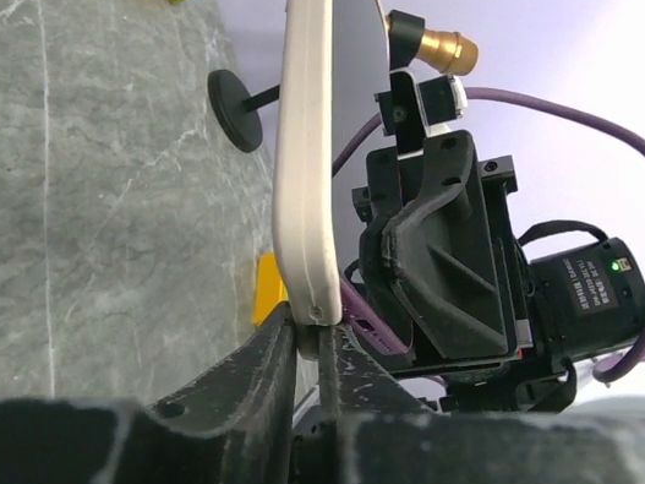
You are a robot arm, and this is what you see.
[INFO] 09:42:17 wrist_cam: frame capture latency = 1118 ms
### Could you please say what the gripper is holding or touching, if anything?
The gripper's dark fingers are holding a cream-coloured object with rounded corners.

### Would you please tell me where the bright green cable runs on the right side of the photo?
The cable at the right is actually purple, not green, and it curves from the upper middle towards the right edge.

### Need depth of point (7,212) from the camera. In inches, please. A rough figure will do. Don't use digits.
Twelve inches.

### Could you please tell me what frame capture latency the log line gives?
The log line gives a frame capture latency of 1118 ms.

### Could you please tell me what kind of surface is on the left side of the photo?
A grey, marble-patterned surface

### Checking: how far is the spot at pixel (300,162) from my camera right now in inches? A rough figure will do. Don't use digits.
Five inches.

